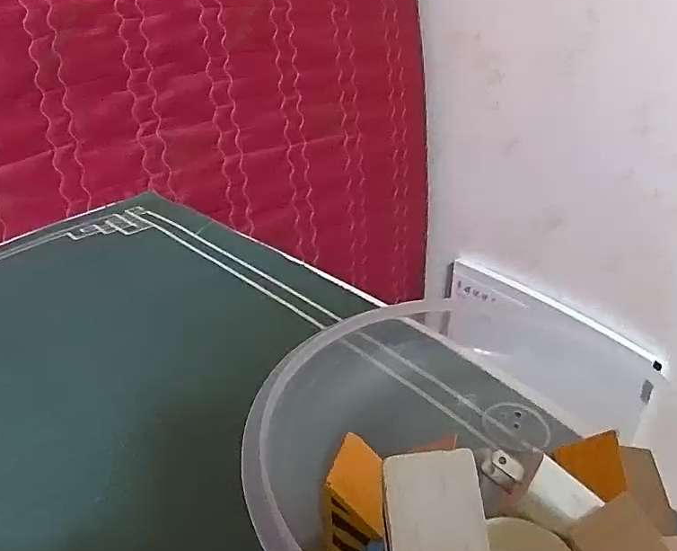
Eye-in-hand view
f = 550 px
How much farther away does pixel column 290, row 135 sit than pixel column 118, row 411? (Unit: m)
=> The gap is 0.458 m.
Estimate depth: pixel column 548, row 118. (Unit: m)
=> Estimated at 0.773 m.
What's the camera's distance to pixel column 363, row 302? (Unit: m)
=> 0.377 m.
